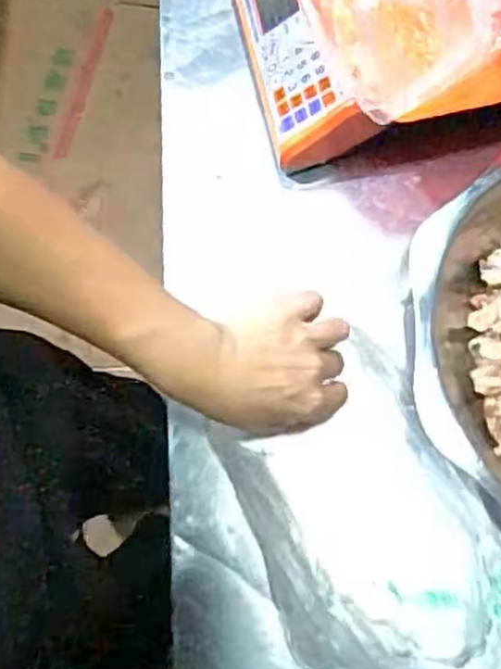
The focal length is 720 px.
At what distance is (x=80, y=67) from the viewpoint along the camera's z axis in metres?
1.731

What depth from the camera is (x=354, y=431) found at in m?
0.623

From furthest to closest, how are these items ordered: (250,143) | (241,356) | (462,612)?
(250,143) > (462,612) > (241,356)

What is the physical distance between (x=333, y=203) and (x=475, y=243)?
13.9 cm

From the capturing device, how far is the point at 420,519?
0.604 meters

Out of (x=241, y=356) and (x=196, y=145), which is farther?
(x=196, y=145)

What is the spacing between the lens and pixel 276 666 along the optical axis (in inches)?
23.43

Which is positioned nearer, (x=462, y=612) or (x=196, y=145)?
(x=462, y=612)

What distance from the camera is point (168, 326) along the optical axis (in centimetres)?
45.9

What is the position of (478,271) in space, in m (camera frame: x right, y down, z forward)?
(0.203, -0.059, 0.634)

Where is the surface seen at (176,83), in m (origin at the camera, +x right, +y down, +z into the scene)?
(-0.079, -0.266, 0.733)

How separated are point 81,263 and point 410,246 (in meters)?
0.336

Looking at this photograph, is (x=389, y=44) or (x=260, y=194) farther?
(x=260, y=194)

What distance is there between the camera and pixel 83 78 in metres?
1.716

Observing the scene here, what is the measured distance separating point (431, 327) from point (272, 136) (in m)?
0.232

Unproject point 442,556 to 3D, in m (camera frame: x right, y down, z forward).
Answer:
(0.150, 0.165, 0.593)

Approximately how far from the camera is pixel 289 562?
0.520 metres

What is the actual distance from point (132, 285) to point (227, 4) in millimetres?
449

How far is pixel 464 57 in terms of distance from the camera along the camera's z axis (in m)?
0.517

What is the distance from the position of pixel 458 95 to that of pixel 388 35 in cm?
8.2

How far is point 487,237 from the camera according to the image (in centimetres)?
64.5

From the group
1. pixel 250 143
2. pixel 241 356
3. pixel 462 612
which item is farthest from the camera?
pixel 250 143
